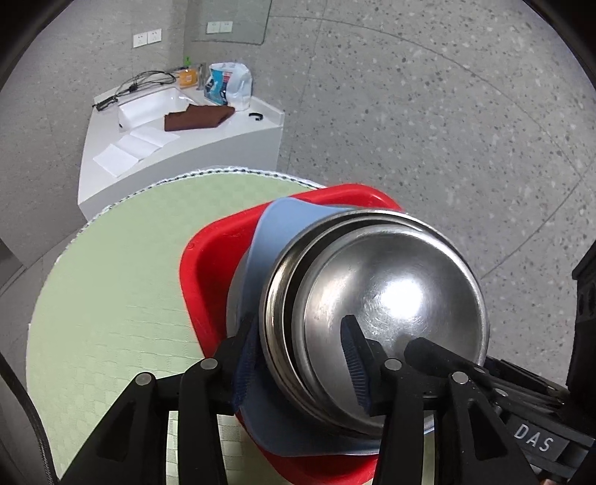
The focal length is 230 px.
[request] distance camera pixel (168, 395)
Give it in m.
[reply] The range from the camera to pixel (168, 395) is 0.059 m.
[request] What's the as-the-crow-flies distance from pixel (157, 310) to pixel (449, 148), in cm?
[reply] The distance separating pixel (157, 310) and pixel (449, 148) is roughly 56.6 cm.
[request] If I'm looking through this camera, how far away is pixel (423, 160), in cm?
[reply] From where the picture was taken, pixel (423, 160) is about 40.1 cm away.
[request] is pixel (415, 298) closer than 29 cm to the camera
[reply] yes
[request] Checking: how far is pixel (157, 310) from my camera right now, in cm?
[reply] The z-distance from the camera to pixel (157, 310) is 26.0 cm.
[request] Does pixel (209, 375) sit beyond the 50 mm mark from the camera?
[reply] yes
